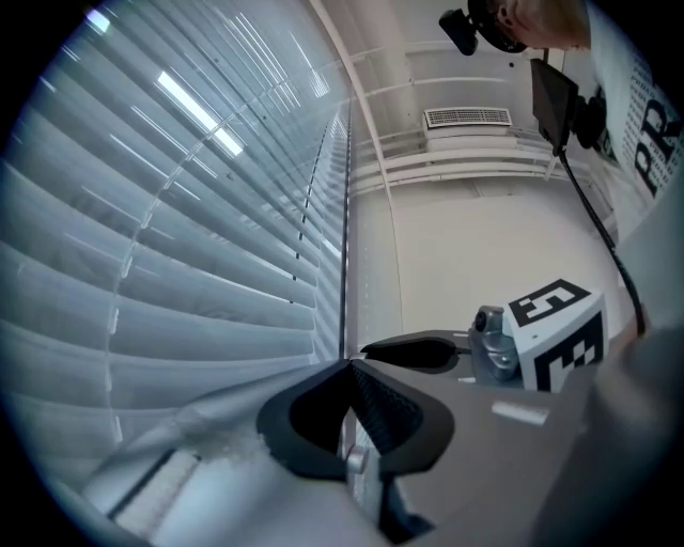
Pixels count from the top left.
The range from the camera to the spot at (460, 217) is 1.64 metres.
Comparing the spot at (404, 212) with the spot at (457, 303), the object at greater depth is the spot at (404, 212).
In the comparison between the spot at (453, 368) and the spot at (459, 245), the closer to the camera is the spot at (453, 368).
